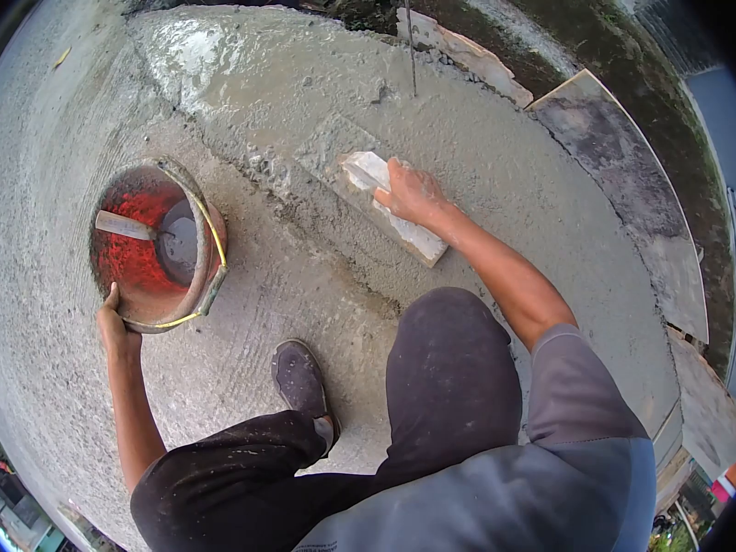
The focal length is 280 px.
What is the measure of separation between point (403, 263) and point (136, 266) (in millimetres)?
548

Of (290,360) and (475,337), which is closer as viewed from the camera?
(475,337)

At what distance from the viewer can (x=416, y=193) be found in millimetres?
419

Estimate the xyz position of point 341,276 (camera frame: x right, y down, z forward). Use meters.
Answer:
(-0.051, 0.001, 0.546)

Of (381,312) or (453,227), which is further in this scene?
(381,312)

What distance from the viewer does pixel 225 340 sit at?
54.6cm

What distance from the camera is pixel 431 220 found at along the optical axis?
0.41 metres

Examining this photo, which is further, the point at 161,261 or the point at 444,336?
the point at 161,261

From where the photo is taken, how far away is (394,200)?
437mm

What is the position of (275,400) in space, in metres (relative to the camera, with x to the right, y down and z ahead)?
(-0.210, 0.285, 0.576)

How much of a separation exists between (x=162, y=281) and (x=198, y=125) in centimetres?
35.1

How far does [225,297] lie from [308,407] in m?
0.28

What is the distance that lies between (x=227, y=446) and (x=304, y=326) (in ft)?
1.02

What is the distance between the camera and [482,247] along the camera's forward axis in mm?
381

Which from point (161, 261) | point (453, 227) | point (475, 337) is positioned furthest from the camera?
point (161, 261)

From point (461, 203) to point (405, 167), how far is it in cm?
17.4

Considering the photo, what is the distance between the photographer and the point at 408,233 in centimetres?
52.2

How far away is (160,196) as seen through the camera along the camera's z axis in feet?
1.43

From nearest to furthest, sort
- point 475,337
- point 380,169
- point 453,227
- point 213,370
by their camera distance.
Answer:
point 475,337, point 453,227, point 380,169, point 213,370

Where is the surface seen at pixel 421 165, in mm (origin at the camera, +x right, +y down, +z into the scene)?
(108, -221, 530)

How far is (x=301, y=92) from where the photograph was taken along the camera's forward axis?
0.49 metres

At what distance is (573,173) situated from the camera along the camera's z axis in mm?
559

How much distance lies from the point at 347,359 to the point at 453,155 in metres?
0.48
